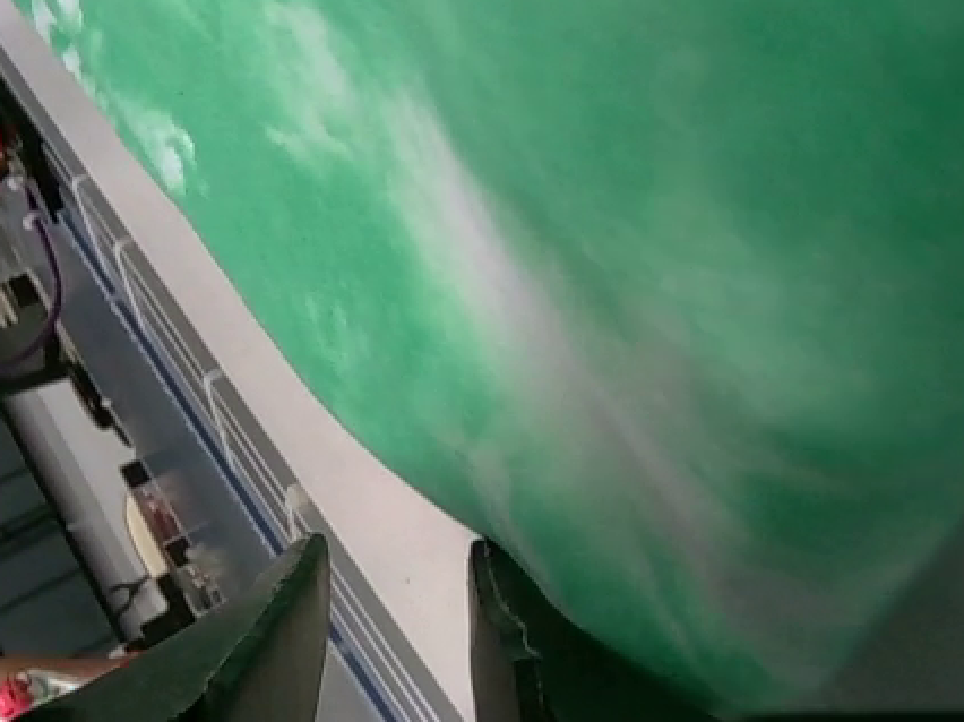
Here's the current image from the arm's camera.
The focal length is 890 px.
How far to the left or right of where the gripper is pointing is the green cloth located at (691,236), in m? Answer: Right: 0.03 m
